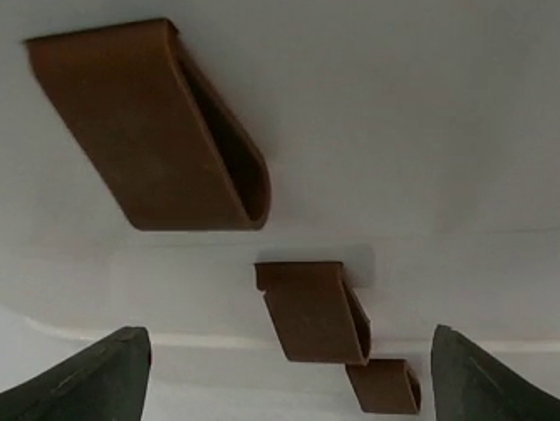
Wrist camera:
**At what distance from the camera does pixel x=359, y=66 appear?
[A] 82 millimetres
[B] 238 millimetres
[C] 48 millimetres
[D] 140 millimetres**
A

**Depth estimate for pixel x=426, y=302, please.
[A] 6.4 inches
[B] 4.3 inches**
A

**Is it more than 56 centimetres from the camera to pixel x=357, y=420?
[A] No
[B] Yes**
A

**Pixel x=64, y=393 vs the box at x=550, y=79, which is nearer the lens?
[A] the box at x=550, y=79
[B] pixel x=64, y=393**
A

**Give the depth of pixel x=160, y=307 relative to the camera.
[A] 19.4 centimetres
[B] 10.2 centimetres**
A

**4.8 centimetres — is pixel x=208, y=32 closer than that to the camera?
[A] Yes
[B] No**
B

